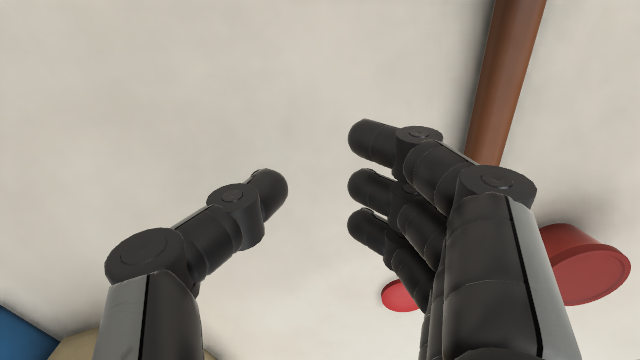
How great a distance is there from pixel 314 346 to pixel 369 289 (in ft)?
0.496

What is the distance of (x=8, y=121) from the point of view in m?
0.262

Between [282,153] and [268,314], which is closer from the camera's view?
[282,153]

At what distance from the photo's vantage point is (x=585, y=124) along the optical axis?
0.830ft

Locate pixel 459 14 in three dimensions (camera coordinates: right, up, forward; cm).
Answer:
(10.0, 11.9, 21.2)

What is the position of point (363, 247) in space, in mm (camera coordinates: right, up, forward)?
(49, -77, 335)

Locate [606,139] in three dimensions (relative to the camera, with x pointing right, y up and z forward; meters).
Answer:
(0.252, 0.036, 0.260)

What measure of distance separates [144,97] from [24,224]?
229mm

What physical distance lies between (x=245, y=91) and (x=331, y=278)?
240 mm

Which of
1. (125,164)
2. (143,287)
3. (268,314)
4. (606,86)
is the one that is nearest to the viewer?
(143,287)

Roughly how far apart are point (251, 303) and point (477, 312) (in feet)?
1.289

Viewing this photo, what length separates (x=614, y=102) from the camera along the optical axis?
243 mm

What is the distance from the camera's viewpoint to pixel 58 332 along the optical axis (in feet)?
1.438

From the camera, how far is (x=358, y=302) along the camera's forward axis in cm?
38.7

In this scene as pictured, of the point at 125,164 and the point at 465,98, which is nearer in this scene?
the point at 465,98

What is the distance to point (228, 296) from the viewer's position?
386 millimetres

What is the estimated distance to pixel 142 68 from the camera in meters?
0.236

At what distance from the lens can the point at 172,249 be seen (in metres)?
0.087

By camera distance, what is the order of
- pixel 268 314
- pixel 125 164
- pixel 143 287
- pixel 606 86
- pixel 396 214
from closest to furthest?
pixel 143 287, pixel 396 214, pixel 606 86, pixel 125 164, pixel 268 314

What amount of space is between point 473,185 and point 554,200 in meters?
0.297

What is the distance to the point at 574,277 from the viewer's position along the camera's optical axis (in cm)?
28.3

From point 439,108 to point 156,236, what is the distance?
0.231 meters

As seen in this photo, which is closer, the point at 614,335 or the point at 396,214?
the point at 396,214
